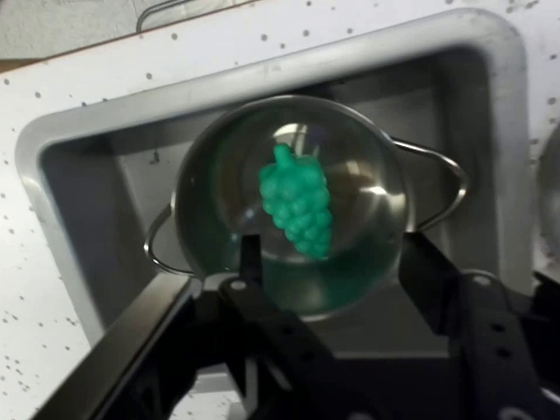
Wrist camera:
**Depth reading at pixel x=492, y=213 in centimetres?**
21.4

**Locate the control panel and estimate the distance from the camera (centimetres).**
No control panel in view.

**Camera-to-round two-handled pot seen at x=367, y=251 range in centimetres?**
24.9

**Find the distance between pixel x=191, y=192 and the camera. [centimetres]**
24.8

